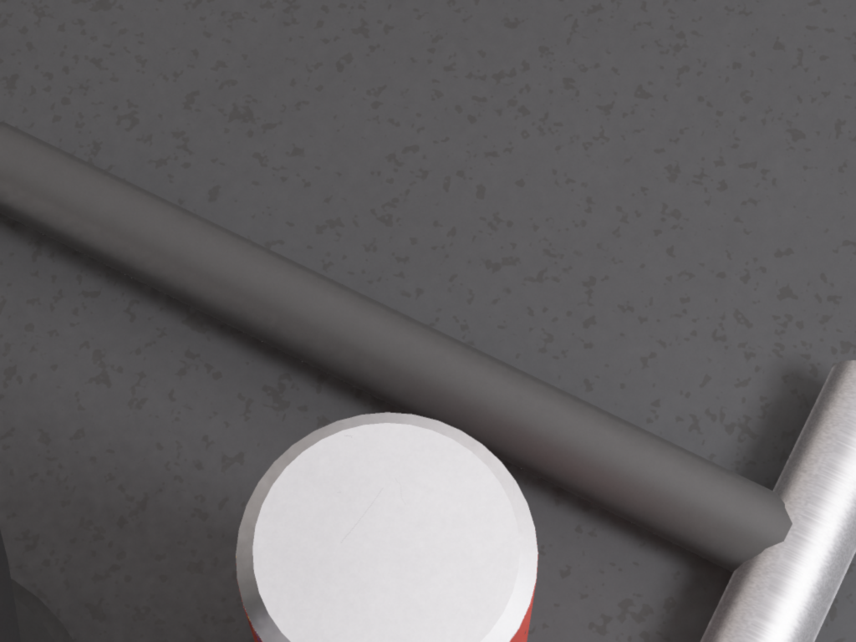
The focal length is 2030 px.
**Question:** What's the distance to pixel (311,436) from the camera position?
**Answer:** approx. 0.454 m

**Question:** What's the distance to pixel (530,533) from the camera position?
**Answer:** approx. 0.444 m

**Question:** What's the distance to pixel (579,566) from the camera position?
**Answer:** approx. 0.565 m

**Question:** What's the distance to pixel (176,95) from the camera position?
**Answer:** approx. 0.626 m

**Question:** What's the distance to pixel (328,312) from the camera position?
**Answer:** approx. 0.568 m

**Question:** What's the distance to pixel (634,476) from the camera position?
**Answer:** approx. 0.549 m

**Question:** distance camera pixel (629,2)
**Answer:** approx. 0.638 m

